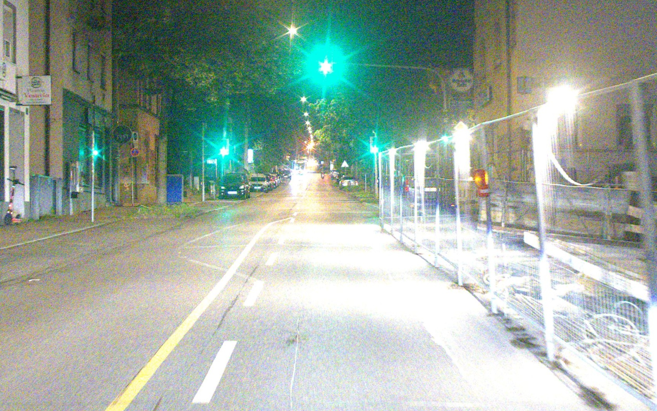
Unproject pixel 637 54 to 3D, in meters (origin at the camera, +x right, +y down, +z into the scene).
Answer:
(9.88, -4.79, 42.62)

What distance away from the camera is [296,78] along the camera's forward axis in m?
49.4

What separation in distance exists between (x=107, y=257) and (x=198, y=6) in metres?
27.2

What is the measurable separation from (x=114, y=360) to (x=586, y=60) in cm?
3387

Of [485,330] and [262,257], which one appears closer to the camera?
[485,330]

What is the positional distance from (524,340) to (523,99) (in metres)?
32.8

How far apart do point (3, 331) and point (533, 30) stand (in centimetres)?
3181

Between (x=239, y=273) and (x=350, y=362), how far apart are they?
29.5 feet

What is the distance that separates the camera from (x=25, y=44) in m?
37.5

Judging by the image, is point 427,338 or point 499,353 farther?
point 427,338

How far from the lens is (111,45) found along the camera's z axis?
5170 cm

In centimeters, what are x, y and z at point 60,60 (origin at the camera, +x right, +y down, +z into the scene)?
(-893, -481, 4433)

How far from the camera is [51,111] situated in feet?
145

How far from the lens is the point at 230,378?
9.88 metres

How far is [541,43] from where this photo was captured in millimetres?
42631

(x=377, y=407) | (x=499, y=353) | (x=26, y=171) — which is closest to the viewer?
(x=377, y=407)

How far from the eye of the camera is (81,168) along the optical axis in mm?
44336

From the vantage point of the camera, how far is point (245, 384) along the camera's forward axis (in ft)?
31.8

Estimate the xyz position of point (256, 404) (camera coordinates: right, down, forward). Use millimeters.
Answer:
(-472, 1296, 8734)

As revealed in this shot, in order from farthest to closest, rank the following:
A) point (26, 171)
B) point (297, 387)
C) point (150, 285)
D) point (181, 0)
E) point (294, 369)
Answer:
point (181, 0)
point (26, 171)
point (150, 285)
point (294, 369)
point (297, 387)

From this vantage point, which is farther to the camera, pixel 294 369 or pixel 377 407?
pixel 294 369

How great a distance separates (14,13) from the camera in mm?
35833

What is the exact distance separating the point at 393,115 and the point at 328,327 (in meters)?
66.7
